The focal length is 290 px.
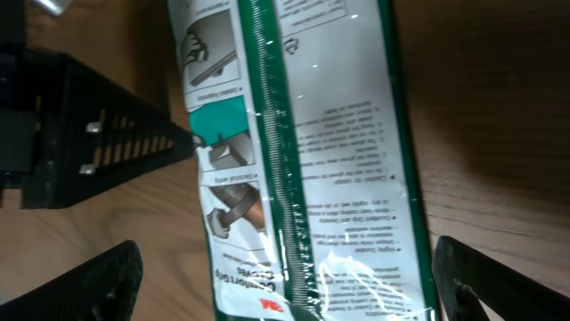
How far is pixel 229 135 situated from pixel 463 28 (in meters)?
0.126

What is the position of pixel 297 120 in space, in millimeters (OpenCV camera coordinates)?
(8, -20, 150)

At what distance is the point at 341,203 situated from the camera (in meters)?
0.142

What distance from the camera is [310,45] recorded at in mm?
143

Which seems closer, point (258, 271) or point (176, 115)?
point (258, 271)

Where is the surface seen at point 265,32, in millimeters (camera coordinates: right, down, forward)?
(-9, -68, 154)

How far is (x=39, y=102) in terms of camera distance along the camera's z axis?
126mm

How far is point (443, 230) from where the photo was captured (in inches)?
5.17

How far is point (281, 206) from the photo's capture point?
0.158 metres

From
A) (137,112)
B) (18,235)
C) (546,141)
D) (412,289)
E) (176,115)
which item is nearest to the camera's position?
(546,141)

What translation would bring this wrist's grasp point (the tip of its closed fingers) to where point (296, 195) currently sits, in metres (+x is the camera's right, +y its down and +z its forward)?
(0.008, -0.016, 0.059)

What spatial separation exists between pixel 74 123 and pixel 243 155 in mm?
83

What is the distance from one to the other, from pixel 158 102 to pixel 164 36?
5.2cm

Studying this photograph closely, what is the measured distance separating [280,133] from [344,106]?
36 millimetres

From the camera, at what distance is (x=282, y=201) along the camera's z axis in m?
0.157

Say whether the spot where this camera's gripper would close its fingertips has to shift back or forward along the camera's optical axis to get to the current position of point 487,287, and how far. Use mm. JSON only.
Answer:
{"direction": "back", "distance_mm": 24}

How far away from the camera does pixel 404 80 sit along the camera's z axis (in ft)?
0.440

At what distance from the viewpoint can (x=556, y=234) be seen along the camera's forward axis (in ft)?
0.362

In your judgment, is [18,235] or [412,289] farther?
[18,235]

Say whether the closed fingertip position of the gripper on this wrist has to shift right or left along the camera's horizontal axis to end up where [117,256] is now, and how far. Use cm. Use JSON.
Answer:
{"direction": "left", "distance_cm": 4.7}

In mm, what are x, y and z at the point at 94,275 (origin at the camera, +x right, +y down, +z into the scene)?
(-48, 29, 73)

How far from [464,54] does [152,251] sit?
271mm

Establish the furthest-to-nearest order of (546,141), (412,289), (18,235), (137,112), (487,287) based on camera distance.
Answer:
(18,235)
(137,112)
(412,289)
(546,141)
(487,287)

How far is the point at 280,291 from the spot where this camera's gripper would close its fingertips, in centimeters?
8.0

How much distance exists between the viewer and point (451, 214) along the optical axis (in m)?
0.129

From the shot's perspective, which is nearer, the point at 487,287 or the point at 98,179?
the point at 487,287

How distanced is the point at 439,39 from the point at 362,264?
10.9 centimetres
